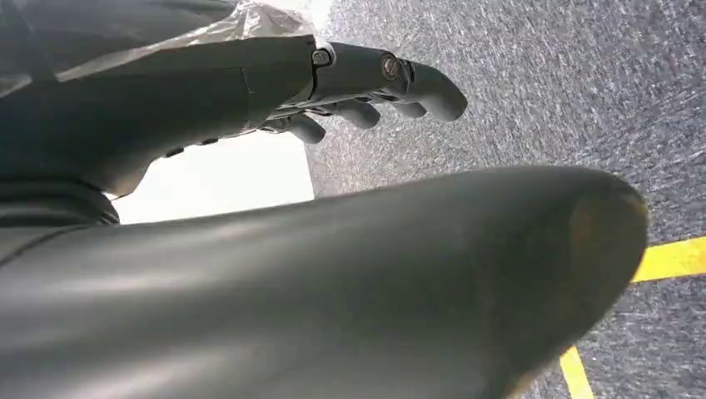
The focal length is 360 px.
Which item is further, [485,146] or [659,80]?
[485,146]

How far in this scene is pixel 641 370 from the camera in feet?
1.495

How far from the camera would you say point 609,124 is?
1.513 feet

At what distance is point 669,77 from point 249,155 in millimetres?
1128

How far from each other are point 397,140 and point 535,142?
0.362 meters

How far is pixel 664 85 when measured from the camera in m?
0.409

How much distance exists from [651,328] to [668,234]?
122 millimetres

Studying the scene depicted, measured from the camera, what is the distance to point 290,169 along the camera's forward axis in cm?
131.5

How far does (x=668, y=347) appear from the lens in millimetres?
429

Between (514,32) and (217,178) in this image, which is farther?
(217,178)

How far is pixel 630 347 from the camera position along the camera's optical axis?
0.459 meters

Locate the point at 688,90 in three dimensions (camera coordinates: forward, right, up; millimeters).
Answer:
(391, 366, 124)

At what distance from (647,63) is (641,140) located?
0.091 meters

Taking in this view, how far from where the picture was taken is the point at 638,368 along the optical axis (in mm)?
457

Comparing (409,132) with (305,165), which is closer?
(409,132)

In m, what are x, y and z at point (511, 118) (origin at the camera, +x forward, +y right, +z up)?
(0.586, 0.251, 0.137)

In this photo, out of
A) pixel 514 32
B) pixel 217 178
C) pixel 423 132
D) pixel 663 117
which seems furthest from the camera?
pixel 217 178

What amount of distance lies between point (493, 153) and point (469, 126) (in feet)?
0.247

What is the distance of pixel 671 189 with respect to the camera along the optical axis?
0.407m

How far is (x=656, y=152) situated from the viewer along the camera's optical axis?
1.373 feet

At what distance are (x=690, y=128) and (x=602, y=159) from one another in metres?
0.094

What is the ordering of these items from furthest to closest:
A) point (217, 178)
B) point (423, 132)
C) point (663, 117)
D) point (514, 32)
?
point (217, 178) > point (423, 132) > point (514, 32) > point (663, 117)

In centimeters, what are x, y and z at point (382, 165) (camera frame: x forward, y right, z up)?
(93.0, 6.1, 9.3)
